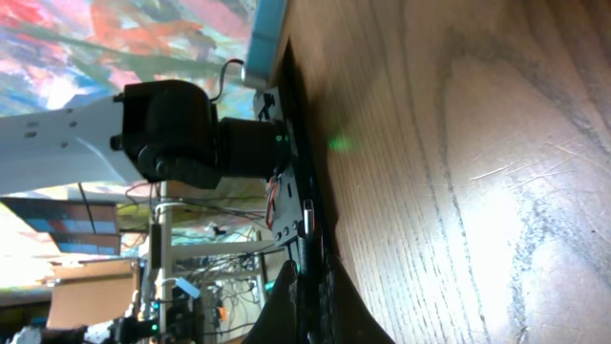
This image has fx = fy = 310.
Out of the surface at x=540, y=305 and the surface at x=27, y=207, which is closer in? surface at x=540, y=305
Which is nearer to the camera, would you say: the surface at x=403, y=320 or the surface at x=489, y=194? surface at x=489, y=194
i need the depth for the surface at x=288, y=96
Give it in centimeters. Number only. 34.6
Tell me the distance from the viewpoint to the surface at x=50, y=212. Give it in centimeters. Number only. 129.2
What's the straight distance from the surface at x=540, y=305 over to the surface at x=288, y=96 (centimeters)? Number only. 28.1
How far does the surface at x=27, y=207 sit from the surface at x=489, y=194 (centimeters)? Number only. 160.5
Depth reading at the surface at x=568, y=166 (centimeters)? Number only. 13.5
